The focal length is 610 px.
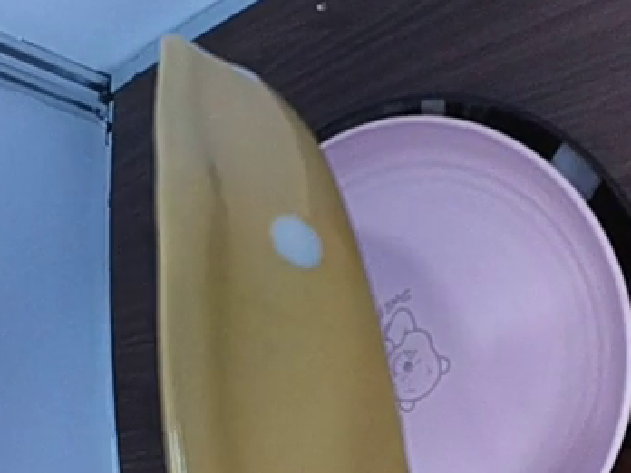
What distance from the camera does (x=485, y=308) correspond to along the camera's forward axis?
0.247 metres

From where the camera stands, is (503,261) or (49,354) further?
(49,354)

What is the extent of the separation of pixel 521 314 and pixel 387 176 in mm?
86

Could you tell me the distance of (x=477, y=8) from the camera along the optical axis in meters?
0.286

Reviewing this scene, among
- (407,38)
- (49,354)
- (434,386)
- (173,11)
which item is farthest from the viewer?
(173,11)

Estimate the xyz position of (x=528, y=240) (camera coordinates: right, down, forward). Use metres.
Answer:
(0.085, 0.001, 0.233)

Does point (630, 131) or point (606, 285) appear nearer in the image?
point (606, 285)

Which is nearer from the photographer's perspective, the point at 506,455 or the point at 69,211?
the point at 506,455

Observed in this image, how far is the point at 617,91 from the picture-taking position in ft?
0.778

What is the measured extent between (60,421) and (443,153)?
1.026 ft

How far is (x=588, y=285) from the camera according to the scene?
0.684 feet

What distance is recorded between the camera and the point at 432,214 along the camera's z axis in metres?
0.265

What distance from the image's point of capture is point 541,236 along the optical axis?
8.97 inches

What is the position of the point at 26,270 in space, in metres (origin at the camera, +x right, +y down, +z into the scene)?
(-0.209, 0.024, 0.408)

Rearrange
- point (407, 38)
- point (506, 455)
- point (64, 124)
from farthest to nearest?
point (64, 124) → point (407, 38) → point (506, 455)

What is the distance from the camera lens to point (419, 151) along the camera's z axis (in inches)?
10.18

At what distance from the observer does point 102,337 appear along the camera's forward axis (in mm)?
416

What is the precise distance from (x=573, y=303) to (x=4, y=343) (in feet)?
1.165

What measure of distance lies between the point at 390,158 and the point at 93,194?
0.943 feet

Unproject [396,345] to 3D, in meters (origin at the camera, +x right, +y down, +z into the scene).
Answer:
(0.036, 0.048, 0.265)

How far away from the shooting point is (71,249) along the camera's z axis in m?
0.438

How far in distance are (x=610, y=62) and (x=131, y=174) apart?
0.323 meters

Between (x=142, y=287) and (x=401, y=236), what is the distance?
0.199 m
